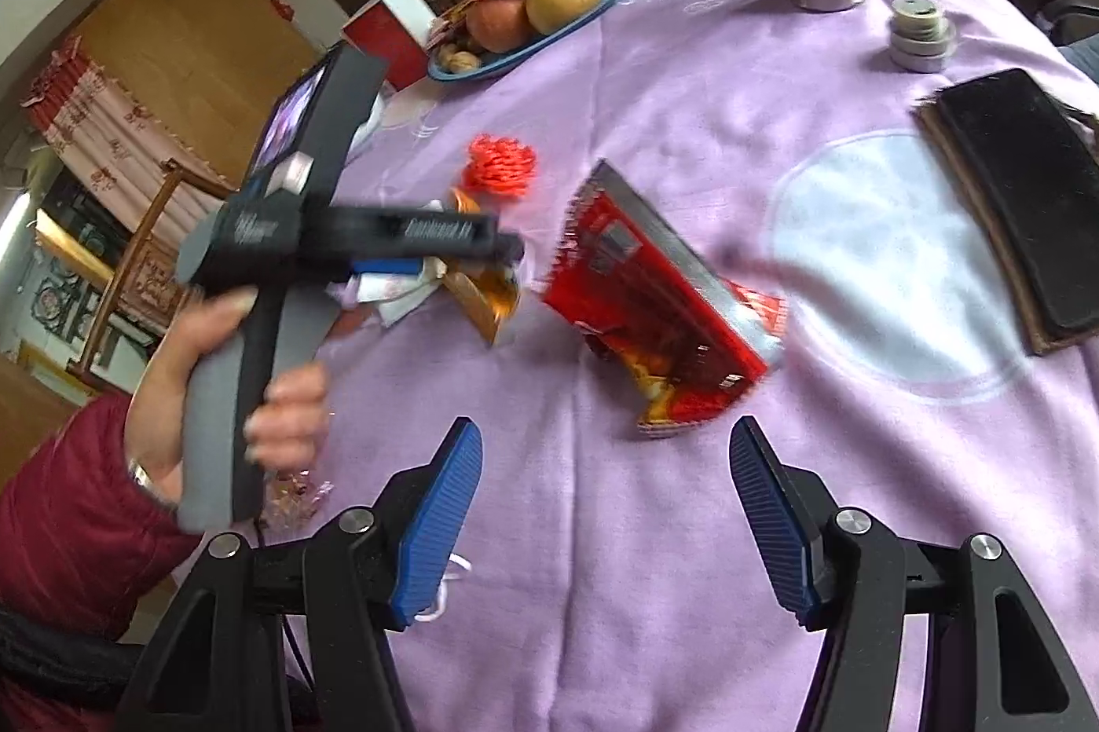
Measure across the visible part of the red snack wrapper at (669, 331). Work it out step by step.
Real span ≈ 10.0 cm
Edges: (560, 245), (746, 392)
Span in pixels = √((746 − 560)² + (392 − 245)²) = 237 px
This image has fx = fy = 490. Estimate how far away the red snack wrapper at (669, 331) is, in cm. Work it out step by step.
Distance = focal length × real span / span in pixels = 490 × 10.0 / 237 = 20.7 cm
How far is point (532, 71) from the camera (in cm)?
42.9
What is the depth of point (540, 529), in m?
0.21
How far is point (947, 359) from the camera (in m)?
0.17
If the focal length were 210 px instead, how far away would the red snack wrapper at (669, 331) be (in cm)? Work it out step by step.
Distance = focal length × real span / span in pixels = 210 × 10.0 / 237 = 8.9 cm
